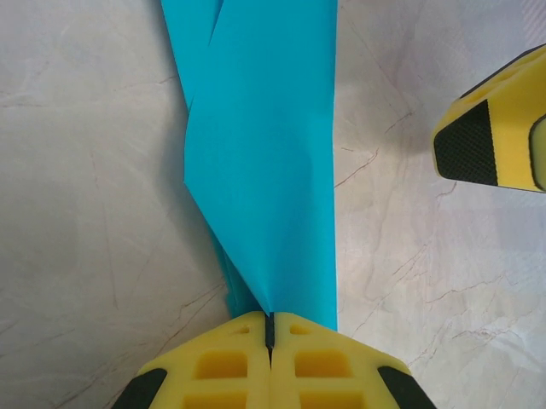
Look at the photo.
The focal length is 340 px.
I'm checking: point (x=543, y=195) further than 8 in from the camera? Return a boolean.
true
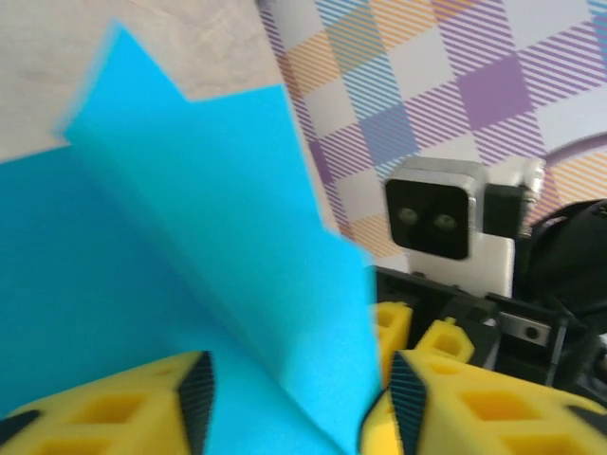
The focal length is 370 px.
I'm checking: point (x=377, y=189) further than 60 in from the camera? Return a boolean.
false
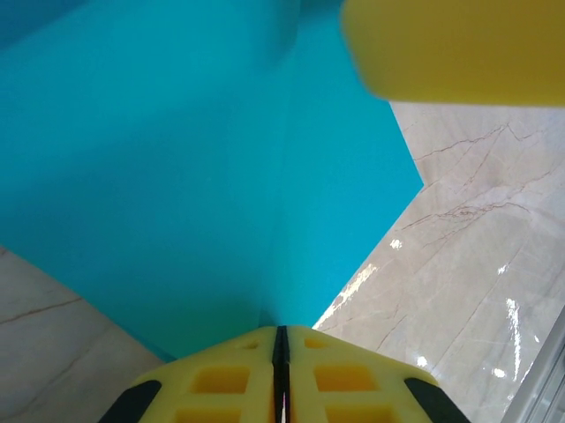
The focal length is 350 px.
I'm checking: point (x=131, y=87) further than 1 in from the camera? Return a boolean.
true
